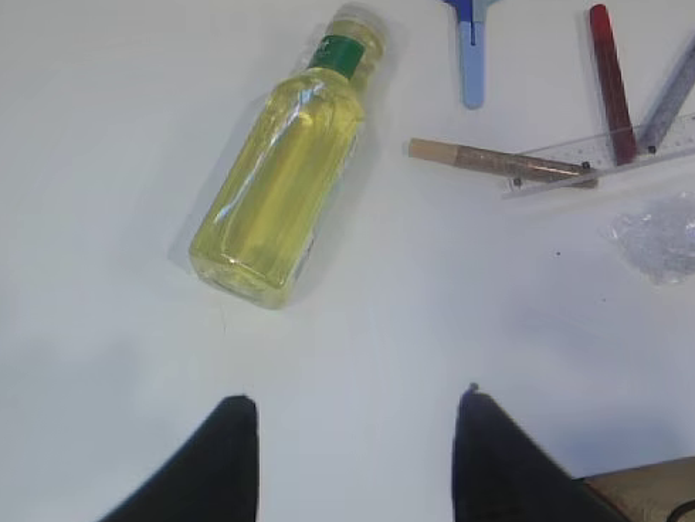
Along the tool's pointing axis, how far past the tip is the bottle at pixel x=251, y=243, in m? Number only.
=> 0.260
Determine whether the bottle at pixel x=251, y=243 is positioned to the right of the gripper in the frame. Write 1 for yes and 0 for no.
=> 0
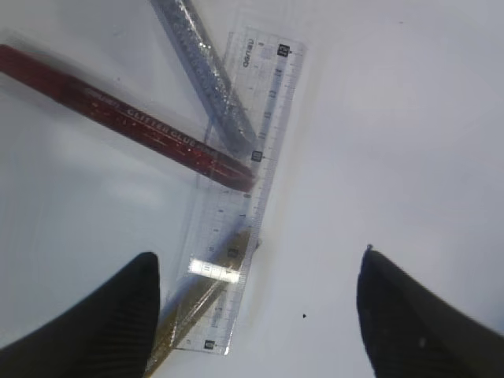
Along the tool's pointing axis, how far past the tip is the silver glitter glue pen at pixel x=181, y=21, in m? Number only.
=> 0.085
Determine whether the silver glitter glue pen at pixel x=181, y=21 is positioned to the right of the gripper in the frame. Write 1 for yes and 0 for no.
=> 0
